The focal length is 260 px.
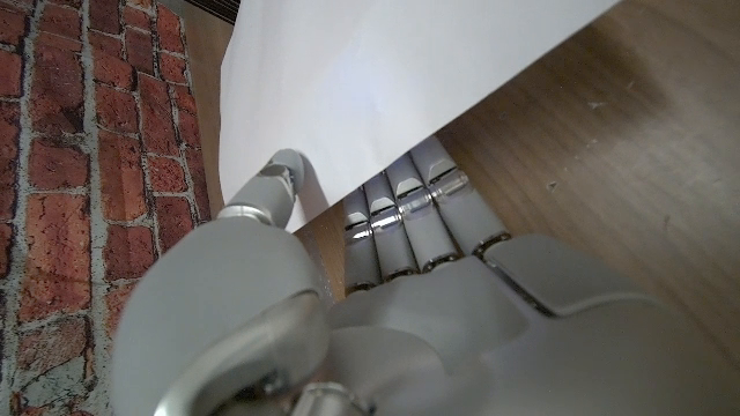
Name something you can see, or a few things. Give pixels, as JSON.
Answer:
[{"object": "file", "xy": [382, 81]}]

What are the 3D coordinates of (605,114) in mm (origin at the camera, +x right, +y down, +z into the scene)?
(119, -45, 127)

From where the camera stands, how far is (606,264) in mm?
123

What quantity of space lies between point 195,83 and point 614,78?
2.559 ft

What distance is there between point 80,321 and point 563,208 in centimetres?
51.2

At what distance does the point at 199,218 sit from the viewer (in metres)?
0.493

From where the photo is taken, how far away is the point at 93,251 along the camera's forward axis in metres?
0.371

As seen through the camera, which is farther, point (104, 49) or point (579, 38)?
point (104, 49)

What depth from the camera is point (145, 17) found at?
725 mm

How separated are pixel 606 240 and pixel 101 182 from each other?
2.047 ft

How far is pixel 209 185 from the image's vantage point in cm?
51.9

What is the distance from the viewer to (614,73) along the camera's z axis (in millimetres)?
126

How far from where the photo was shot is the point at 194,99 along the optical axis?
0.636m

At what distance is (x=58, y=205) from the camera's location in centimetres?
37.4

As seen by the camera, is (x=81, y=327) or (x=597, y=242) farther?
(x=81, y=327)

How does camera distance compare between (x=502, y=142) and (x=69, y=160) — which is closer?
(x=502, y=142)

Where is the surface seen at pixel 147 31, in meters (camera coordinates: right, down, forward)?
(-0.591, -0.458, 0.706)

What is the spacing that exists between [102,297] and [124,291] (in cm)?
2.2
